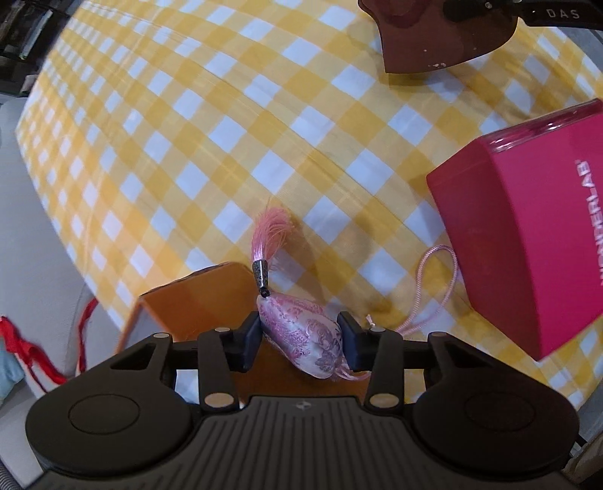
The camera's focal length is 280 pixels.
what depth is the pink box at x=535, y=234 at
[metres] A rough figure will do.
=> 0.09 m
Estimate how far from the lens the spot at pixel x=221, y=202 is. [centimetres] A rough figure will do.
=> 25 cm
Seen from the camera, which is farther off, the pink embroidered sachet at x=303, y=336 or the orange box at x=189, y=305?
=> the orange box
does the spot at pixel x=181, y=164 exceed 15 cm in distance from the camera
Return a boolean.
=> true
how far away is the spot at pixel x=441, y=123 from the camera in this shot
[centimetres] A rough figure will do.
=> 20 cm
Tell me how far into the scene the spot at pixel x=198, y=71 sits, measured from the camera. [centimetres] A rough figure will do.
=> 24 cm
